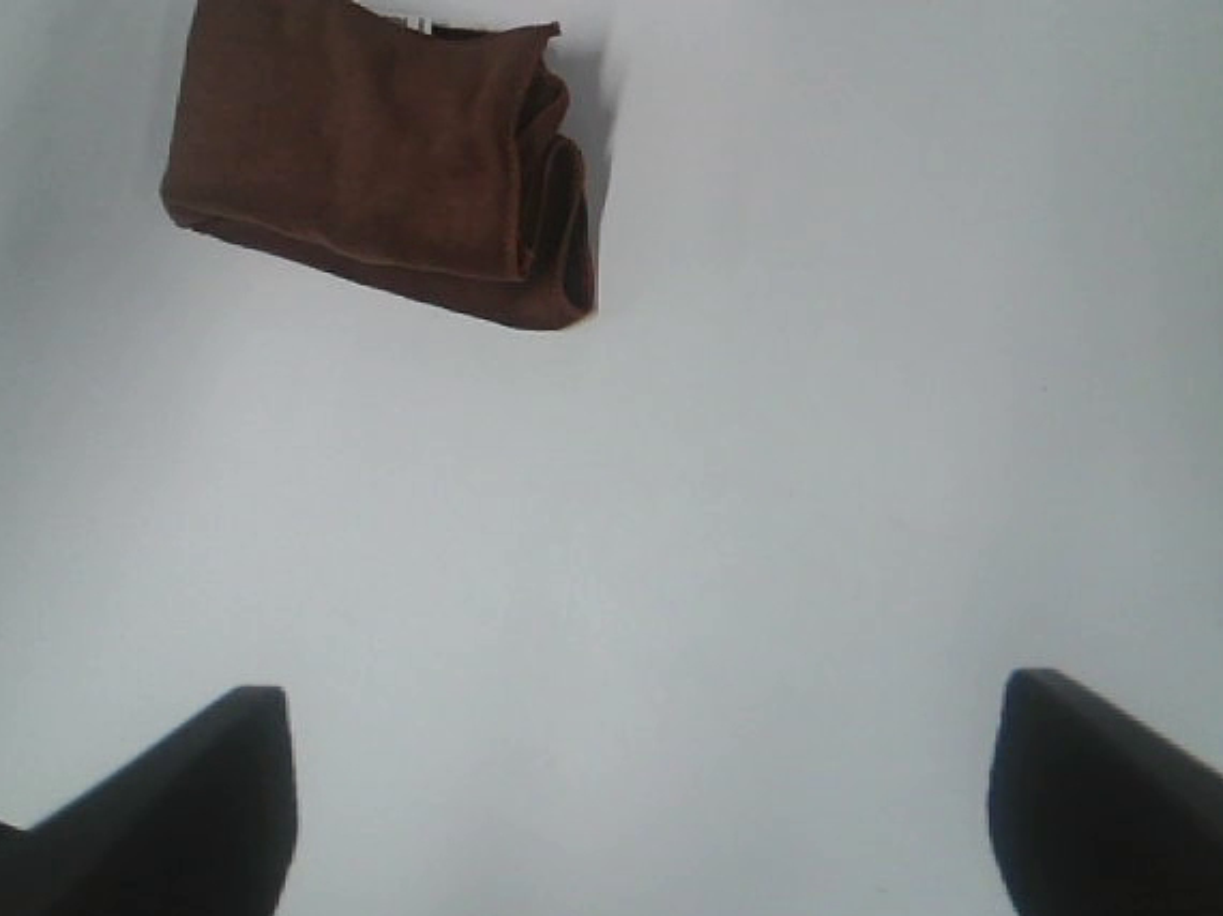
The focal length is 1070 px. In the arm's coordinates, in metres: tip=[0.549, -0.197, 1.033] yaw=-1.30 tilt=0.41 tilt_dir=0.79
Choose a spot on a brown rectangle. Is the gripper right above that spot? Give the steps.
Brown rectangle: pixel (380, 161)
Going straight down, the gripper lands at: (777, 550)
Offset right in the picture ≈ -0.148 m
Offset up in the picture ≈ 0.145 m
Picture right, in the arm's axes = (cos(yaw), sin(yaw)) = (cos(-1.30), sin(-1.30)) = (0.267, -0.964)
Picture up, in the arm's axes = (-sin(yaw), cos(yaw)) = (0.964, 0.267)
Move = offset right × picture right + offset up × picture up = -0.148 × (0.267, -0.964) + 0.145 × (0.964, 0.267) = (0.100, 0.181) m
New position = tip + move = (0.549, -0.197) + (0.100, 0.181) = (0.649, -0.016) m
Distance to move = √(0.100² + 0.181²) = 0.207 m
Lined up (within 0.02 m)? 0.207 ≥ 0.02, so no
